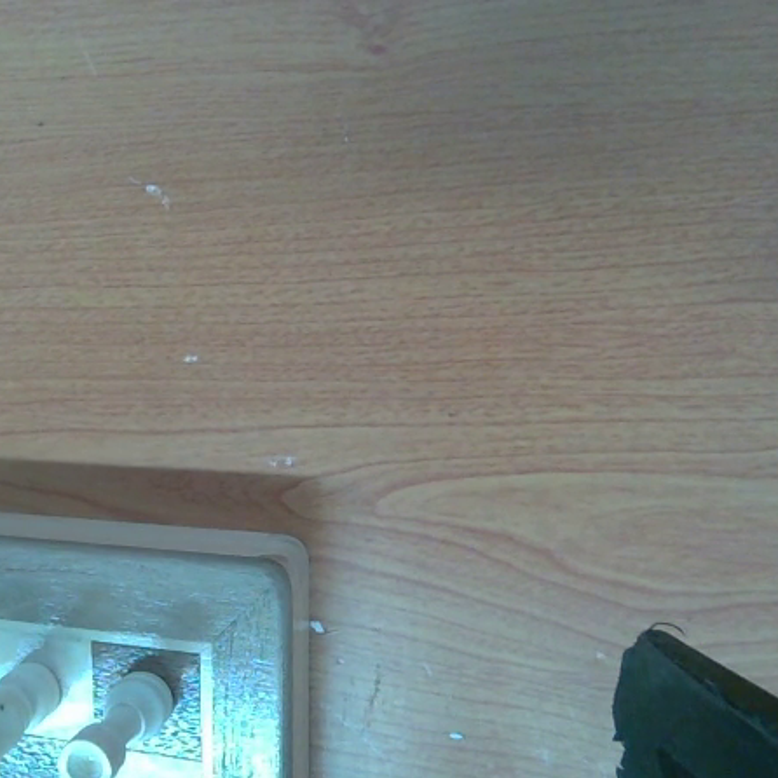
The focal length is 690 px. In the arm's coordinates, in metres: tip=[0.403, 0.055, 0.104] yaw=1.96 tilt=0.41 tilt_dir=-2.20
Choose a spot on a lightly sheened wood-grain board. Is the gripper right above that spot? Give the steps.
Lightly sheened wood-grain board: at (475, 306)
Spot straight below the gripper: (373, 508)
Error right in the picture ≈ 0.025 m
Error up in the picture ≈ 0.053 m
Picture right, in the arm's axes = (cos(yaw), sin(yaw)) = (cos(1.96), sin(1.96)) = (-0.379, 0.925)
Picture up, in the arm's axes = (-sin(yaw), cos(yaw)) = (-0.925, -0.379)
Move = error right × picture right + error up × picture up = 0.025 × (-0.379, 0.925) + 0.053 × (-0.925, -0.379) = (-0.058, 0.003) m
New position = tip + move = (0.403, 0.055) + (-0.058, 0.003) = (0.345, 0.058) m
Distance to move = √((-0.058)² + 0.003²) = 0.058 m
Lined up (within 0.02 m)? 0.058 ≥ 0.02, so no
